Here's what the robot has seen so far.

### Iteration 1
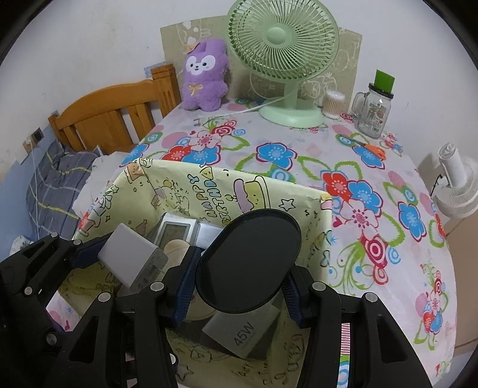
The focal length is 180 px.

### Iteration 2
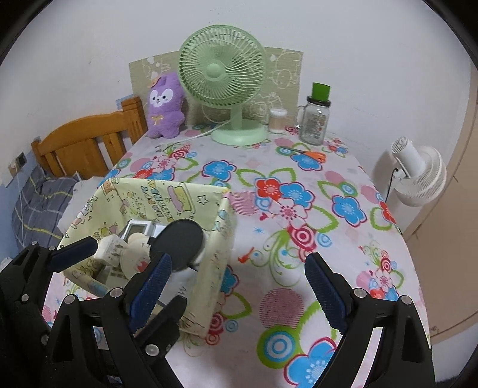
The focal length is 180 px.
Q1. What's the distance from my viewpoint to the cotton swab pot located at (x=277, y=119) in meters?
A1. 0.528 meters

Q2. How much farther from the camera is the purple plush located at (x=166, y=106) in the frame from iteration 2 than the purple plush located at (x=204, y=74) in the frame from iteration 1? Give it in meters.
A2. 0.093 meters

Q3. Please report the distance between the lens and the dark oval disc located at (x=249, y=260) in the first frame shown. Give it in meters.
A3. 0.104 meters

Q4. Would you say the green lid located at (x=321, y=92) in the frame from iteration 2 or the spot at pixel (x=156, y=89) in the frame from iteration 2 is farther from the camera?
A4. the spot at pixel (x=156, y=89) in the frame from iteration 2

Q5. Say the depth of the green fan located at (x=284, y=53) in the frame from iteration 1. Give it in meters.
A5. 0.240 meters

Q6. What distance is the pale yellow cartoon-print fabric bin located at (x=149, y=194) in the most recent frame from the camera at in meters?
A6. 0.235 meters

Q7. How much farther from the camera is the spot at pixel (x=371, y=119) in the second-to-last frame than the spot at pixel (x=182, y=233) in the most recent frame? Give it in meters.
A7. 0.128 meters

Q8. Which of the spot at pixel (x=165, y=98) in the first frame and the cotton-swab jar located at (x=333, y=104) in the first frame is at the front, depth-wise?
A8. the cotton-swab jar located at (x=333, y=104) in the first frame

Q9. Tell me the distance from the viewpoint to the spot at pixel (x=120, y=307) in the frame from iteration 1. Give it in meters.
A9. 0.062 meters

